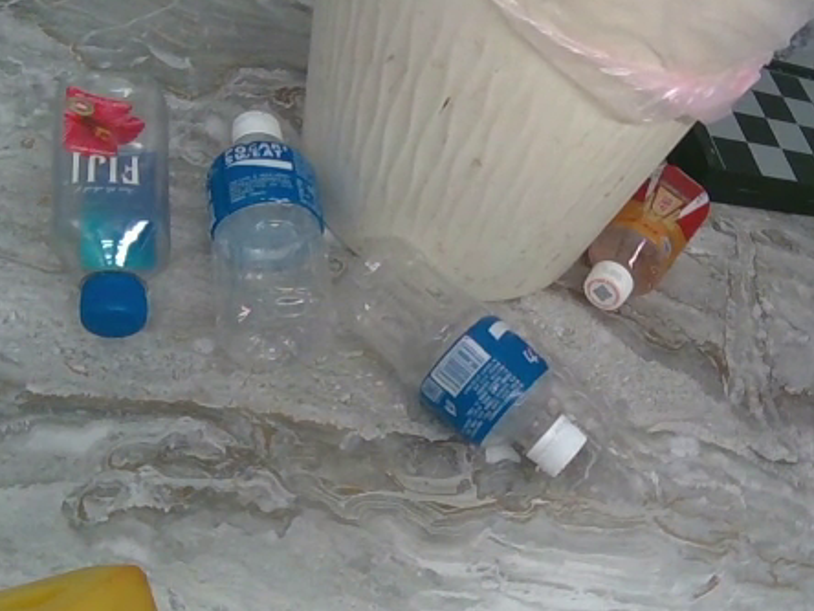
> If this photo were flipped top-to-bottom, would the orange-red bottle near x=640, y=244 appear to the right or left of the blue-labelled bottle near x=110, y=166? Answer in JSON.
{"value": "right"}
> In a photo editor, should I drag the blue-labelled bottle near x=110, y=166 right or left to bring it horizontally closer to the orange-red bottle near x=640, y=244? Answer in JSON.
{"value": "right"}
